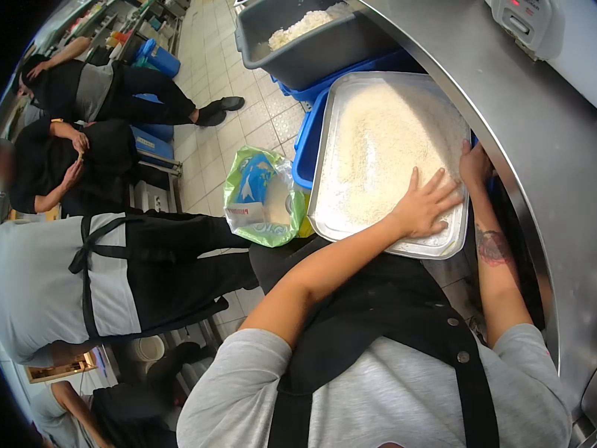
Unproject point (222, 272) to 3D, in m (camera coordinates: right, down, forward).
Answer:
(-0.295, 0.179, 0.836)

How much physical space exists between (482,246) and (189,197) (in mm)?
1717

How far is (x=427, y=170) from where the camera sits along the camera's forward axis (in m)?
0.43

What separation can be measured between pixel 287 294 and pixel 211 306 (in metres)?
0.63

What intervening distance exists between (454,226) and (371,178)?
8.53 inches

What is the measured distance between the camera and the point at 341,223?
0.51 meters

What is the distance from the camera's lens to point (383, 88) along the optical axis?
48.0 centimetres

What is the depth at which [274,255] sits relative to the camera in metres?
0.64

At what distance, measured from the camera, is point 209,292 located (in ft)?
2.52

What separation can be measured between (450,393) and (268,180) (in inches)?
37.27

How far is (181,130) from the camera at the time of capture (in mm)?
1781

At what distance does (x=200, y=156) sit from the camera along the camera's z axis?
1.61 m

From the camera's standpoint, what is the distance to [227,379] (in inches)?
6.60

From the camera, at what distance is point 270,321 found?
0.25 m

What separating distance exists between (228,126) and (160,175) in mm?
639

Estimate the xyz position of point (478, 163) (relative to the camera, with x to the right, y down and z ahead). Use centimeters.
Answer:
(34.6, -12.7, 33.9)

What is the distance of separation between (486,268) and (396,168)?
0.930 feet

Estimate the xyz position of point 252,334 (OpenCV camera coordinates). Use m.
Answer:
(-0.053, 0.119, 0.227)
